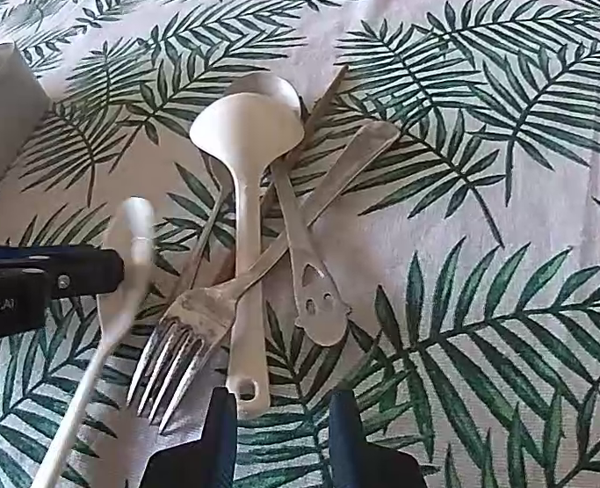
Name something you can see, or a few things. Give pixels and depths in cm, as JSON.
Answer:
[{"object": "white spoon", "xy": [139, 218], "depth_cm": 23.3}]

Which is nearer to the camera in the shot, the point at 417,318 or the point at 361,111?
the point at 417,318

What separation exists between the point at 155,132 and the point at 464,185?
0.17 metres

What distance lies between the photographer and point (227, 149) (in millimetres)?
236

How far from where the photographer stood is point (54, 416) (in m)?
0.20

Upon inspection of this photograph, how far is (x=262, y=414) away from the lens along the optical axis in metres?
0.19

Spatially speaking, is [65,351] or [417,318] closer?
[417,318]

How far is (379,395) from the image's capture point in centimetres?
18.2

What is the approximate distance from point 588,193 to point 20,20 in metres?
0.55

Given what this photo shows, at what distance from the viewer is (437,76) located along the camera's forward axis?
0.925 ft

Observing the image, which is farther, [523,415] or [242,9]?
[242,9]

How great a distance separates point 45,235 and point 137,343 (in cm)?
9.9

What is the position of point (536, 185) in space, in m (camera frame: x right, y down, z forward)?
(0.105, -0.027, 0.223)

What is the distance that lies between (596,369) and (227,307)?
140 mm

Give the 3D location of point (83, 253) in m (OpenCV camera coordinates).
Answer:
(-0.086, 0.003, 0.205)

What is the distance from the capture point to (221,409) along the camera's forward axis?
11.7cm

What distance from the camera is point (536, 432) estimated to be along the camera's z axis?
162 mm

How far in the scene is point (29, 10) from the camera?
0.51 metres
